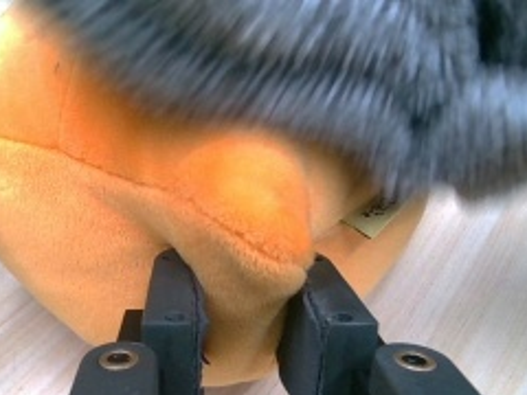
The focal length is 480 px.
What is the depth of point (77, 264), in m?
0.105
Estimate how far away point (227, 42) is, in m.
0.092
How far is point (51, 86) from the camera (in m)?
0.106
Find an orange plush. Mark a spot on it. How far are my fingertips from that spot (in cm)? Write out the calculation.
Where the fingertips would meet: pixel (240, 290), depth ≈ 11.2 cm
Orange plush: pixel (88, 183), depth ≈ 9.8 cm
Ahead = object depth - fingertip depth = 9.8 - 11.2 = -1.4 cm
Right of the fingertips ≈ -3.3 cm
Down from the fingertips ≈ -2.3 cm
Total distance = sqrt(ahead^2 + right^2 + down^2) = sqrt((-1.4)^2 + (-3.3)^2 + (-2.3)^2) = 4.3 cm
